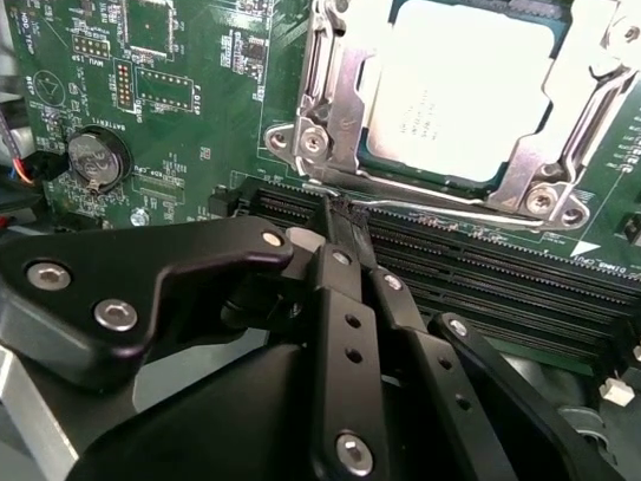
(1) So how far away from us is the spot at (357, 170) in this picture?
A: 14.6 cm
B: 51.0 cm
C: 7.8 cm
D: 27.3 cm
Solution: A
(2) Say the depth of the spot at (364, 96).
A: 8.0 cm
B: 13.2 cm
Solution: B
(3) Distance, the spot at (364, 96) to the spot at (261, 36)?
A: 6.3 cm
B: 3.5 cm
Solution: B
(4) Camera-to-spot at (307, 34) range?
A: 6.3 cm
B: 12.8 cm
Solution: B
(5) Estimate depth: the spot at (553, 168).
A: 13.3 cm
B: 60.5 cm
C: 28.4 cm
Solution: A
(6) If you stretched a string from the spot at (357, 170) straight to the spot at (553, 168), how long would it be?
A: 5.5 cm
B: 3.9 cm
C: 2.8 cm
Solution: A
